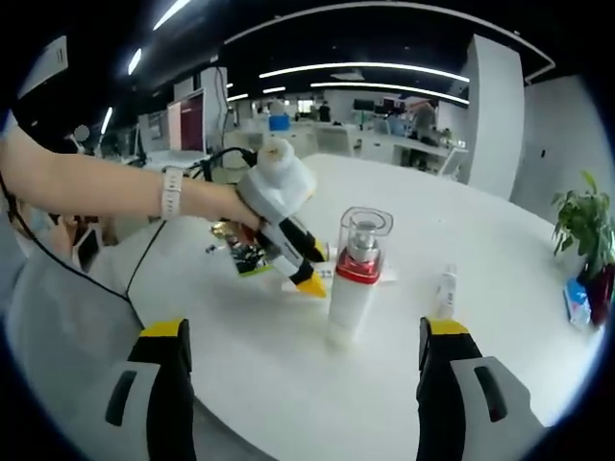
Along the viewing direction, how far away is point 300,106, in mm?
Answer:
4643 mm.
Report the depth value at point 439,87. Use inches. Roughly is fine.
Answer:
127 in.
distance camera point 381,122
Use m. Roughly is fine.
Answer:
2.95 m.
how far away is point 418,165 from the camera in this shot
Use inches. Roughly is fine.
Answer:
113 in.
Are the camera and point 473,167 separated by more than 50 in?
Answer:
Yes.
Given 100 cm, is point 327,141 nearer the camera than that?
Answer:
No.
